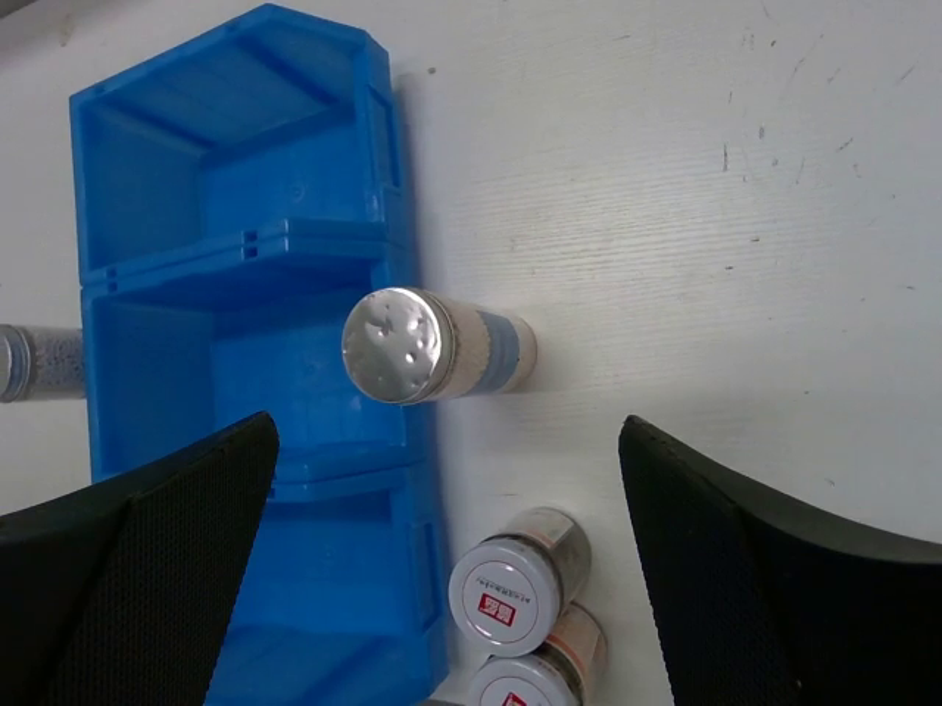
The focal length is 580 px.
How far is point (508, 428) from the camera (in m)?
0.413
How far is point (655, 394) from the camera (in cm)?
37.3
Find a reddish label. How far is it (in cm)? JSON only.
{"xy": [495, 609], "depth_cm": 31.3}
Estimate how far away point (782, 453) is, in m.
0.343
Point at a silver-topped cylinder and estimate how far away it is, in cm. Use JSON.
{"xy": [417, 346], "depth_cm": 27.3}
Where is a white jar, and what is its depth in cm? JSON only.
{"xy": [515, 581], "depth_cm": 30.9}
